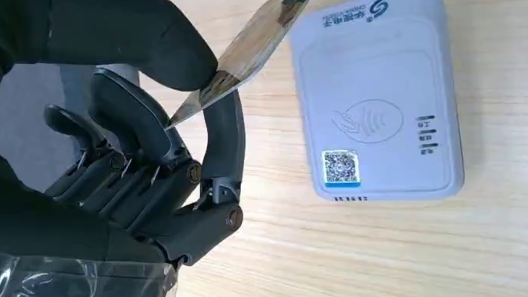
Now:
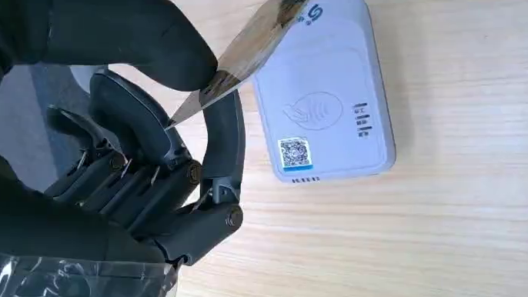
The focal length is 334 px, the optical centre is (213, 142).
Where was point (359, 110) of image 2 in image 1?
[423, 123]
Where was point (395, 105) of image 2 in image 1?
[466, 120]
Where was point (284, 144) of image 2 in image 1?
[329, 156]
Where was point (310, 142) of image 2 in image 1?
[360, 157]
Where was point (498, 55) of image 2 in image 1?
out of view
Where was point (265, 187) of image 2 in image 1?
[301, 202]
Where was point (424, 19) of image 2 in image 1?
[515, 19]
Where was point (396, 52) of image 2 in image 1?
[473, 58]
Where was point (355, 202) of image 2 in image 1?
[406, 229]
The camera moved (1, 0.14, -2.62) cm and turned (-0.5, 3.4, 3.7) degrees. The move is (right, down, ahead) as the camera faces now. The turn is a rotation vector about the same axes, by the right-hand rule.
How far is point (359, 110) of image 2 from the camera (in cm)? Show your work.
Same point in image 1: (423, 123)
Lens distortion: small
Without the rotation = (423, 123) rotated by (0.5, -3.4, -3.7) degrees = (395, 108)
Shift in x = 395 - 359 = 36 px
Pixels from centre = 395 - 213 = 182 px
Depth = (focal length * move right - pixels from centre * move ahead) / shift = (334 * 1 - 182 * (-2.62)) / 36 = (334 - (-476.84)) / 36 = 810.84 / 36 = 22.5 cm
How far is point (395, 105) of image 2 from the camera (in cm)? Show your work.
Same point in image 1: (466, 120)
Lens distortion: small
Without the rotation = (466, 120) rotated by (0.5, -3.4, -3.7) degrees = (434, 103)
Shift in x = 434 - 395 = 39 px
Pixels from centre = 434 - 213 = 221 px
Depth = (focal length * move right - pixels from centre * move ahead) / shift = (334 * 1 - 221 * (-2.62)) / 39 = (334 - (-579.02)) / 39 = 913.02 / 39 = 23.4 cm
